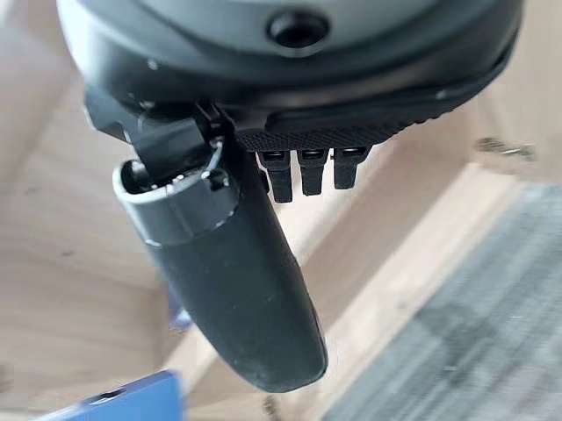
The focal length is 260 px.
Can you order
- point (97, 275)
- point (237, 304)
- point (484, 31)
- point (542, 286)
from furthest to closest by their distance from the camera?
point (97, 275) > point (542, 286) > point (237, 304) > point (484, 31)

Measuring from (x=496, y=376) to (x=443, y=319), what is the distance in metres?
0.120

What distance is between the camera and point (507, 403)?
0.446m

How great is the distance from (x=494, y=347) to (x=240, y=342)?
61.3 centimetres

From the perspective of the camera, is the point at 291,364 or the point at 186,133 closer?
the point at 186,133

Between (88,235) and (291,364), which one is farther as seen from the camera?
(88,235)

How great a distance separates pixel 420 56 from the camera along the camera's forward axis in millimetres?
43

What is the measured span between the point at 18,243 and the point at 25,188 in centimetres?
11.6

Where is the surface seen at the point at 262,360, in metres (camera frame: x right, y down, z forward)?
(-0.005, 0.040, 0.077)

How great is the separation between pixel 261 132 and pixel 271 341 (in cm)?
5.6

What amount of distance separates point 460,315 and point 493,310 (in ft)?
0.189

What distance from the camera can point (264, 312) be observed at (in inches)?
2.71

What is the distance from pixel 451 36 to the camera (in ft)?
0.131

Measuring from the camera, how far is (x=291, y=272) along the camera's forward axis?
75 millimetres

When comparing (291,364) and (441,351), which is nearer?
(291,364)

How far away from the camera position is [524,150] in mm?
446

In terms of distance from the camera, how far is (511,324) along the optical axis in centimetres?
48.6

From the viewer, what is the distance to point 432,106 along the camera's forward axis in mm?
52

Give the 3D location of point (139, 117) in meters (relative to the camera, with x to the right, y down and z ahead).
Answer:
(-0.028, -0.020, 0.053)

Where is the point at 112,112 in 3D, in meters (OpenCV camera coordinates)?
(-0.033, -0.021, 0.053)

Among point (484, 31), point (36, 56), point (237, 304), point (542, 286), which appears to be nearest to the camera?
point (484, 31)

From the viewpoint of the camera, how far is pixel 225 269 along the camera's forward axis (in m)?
0.061
